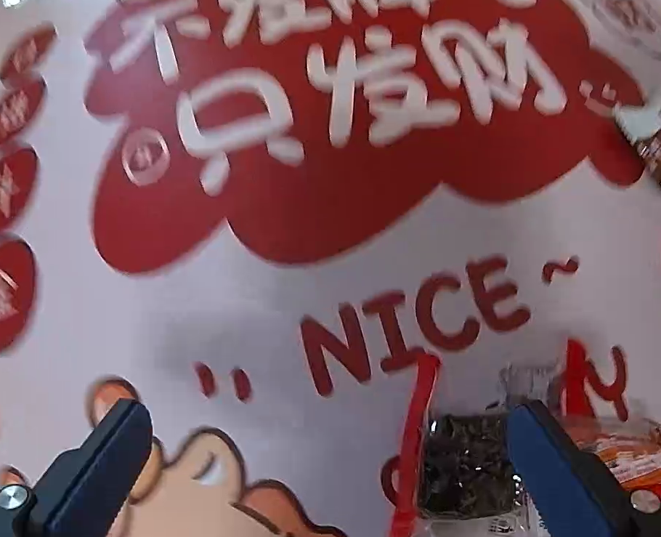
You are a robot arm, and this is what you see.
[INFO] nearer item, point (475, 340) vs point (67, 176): point (475, 340)
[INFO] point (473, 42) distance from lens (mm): 220
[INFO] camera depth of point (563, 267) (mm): 172
